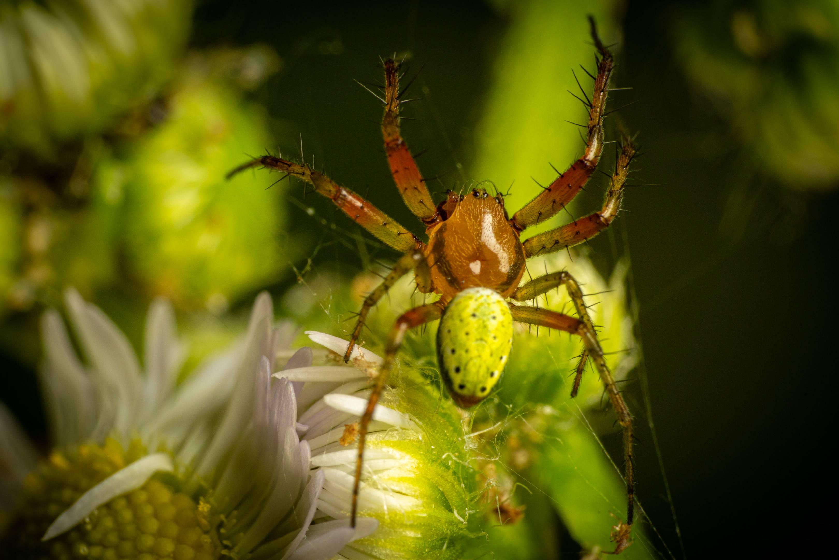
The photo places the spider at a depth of 2.0 centimetres.
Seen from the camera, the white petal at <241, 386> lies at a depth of 2.1 centimetres.
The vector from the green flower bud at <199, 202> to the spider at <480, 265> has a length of 1.1 centimetres.
